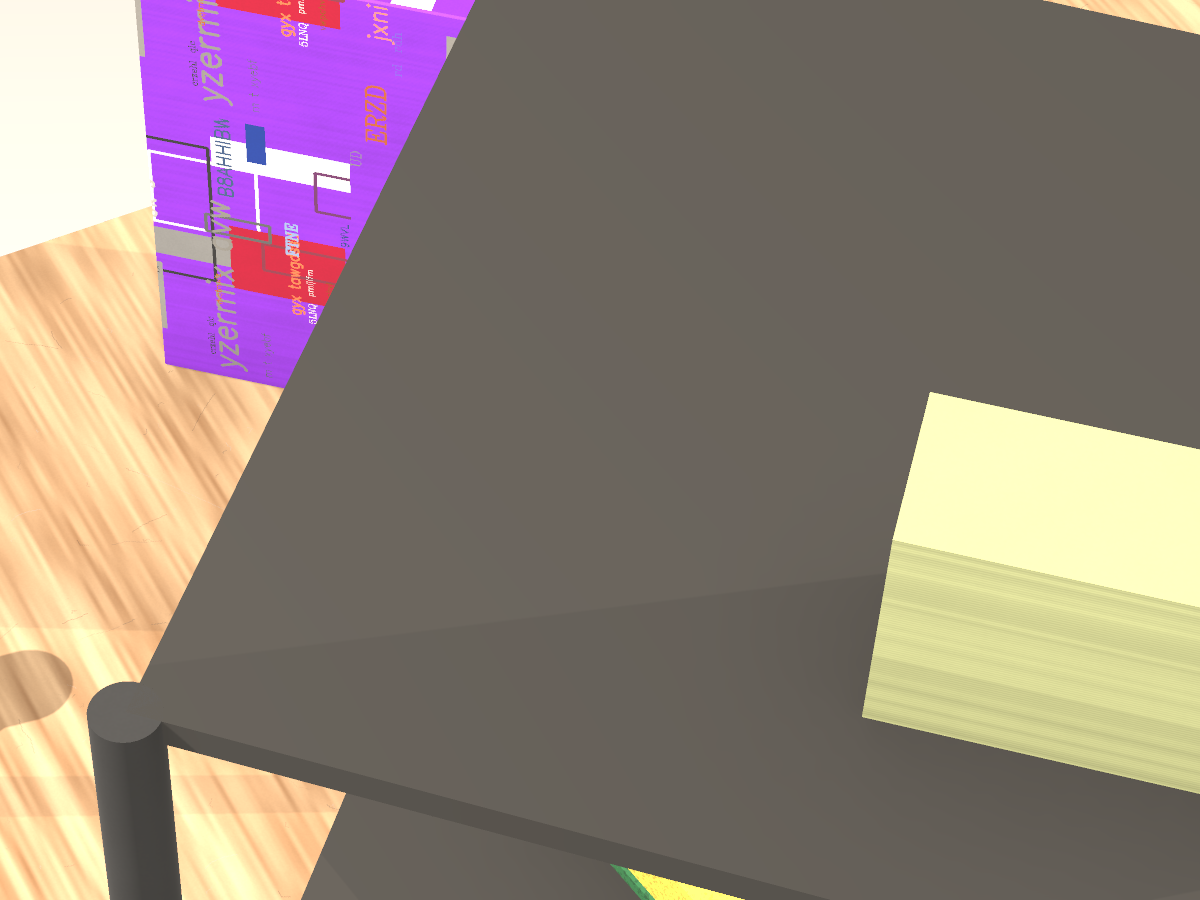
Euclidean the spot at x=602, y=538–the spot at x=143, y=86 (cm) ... 52.1
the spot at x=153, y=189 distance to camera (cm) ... 120.5
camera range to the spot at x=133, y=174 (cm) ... 262.7
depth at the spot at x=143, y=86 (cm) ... 116.7
